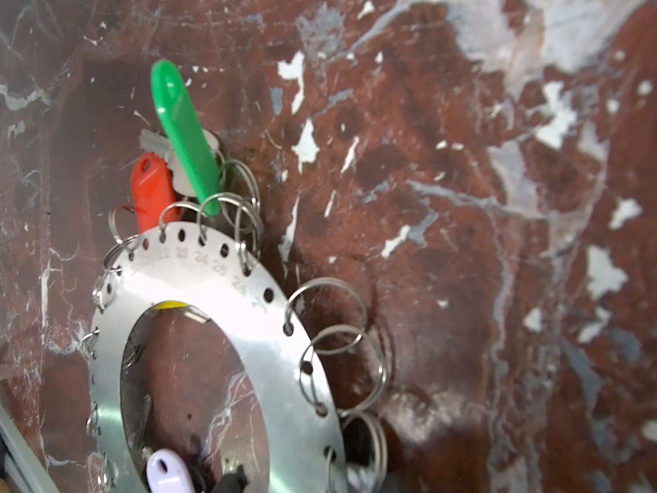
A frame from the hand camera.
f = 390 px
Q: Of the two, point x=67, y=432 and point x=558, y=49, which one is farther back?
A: Point x=67, y=432.
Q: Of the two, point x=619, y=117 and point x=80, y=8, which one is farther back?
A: Point x=80, y=8.
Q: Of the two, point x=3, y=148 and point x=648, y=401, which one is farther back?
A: Point x=3, y=148.
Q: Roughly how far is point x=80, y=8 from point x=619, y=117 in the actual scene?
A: ~25 centimetres.
